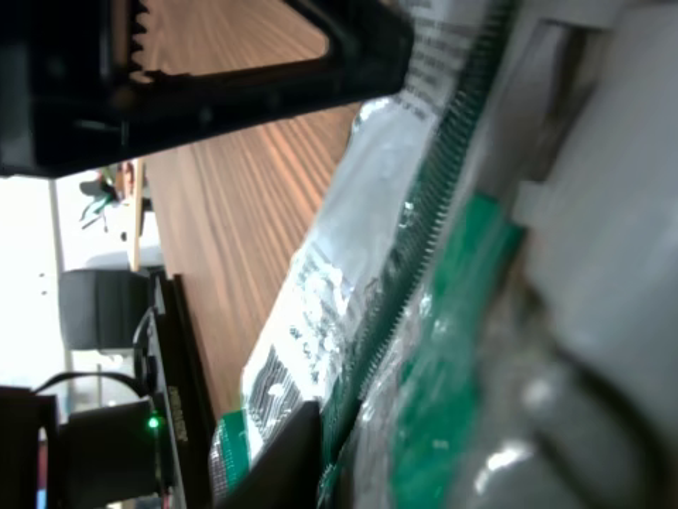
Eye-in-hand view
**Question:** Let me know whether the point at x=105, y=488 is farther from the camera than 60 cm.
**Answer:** No.

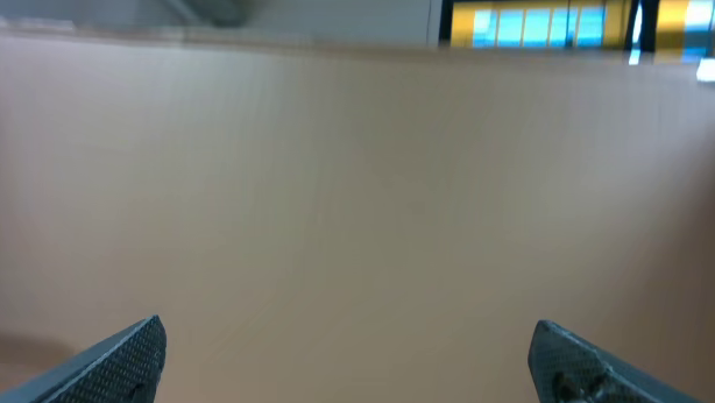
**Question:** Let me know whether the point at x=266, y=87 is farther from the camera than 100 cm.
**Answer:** No.

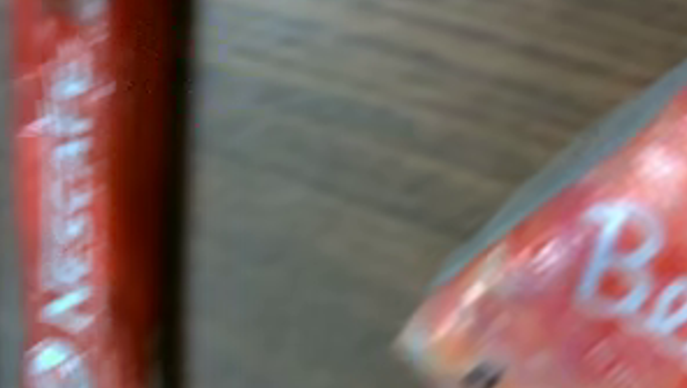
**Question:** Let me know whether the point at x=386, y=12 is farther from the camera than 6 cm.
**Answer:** Yes.

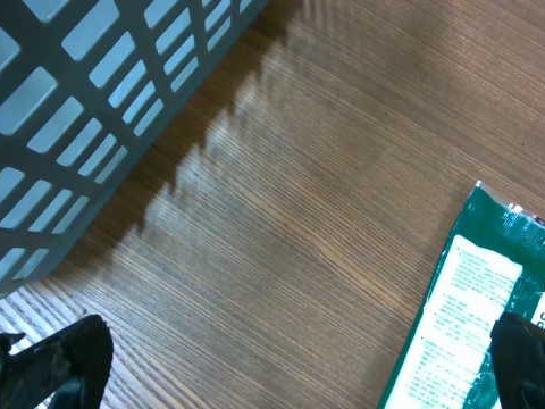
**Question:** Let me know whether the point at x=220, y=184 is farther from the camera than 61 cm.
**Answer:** No.

